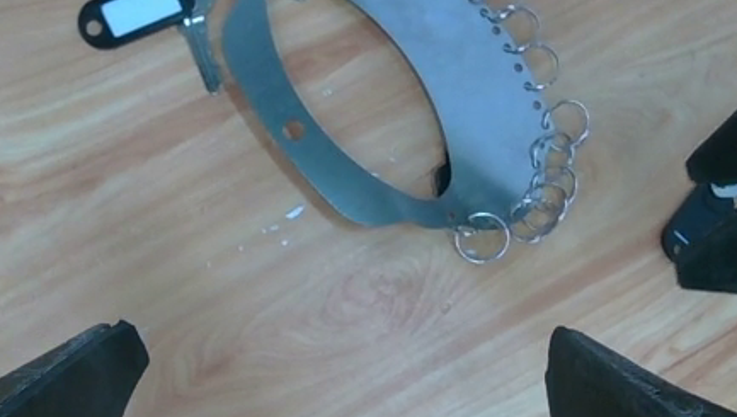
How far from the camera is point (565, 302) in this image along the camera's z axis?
1.085ft

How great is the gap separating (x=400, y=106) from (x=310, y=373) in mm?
121

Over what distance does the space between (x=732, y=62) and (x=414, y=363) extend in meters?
0.221

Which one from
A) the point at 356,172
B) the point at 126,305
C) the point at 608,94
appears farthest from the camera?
the point at 608,94

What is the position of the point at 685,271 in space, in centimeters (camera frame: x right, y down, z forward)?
(9.8, 2.0, 23.0)

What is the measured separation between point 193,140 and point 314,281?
7.6cm

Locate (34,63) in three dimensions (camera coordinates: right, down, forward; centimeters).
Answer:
(-13.2, -5.7, 29.0)

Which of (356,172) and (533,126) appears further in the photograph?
(533,126)

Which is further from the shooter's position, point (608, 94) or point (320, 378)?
point (608, 94)

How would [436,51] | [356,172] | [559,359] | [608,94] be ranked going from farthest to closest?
[608,94] > [436,51] > [356,172] > [559,359]

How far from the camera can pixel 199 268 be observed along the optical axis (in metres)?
0.293

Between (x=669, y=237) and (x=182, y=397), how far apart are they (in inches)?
9.05

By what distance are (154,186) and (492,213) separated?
14.4cm

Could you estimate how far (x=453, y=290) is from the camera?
31.8 centimetres

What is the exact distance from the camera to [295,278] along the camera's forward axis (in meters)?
0.302

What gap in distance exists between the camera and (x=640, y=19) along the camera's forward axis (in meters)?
0.365

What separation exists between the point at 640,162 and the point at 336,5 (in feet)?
0.521

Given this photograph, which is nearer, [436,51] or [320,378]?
[320,378]

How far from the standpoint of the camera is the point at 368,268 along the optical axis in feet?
1.018

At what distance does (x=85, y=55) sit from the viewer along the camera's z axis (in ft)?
0.969

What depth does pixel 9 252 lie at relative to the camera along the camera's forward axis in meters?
0.276

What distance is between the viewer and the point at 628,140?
35.2 centimetres

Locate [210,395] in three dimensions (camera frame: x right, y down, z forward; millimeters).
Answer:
(-63, 74, 286)
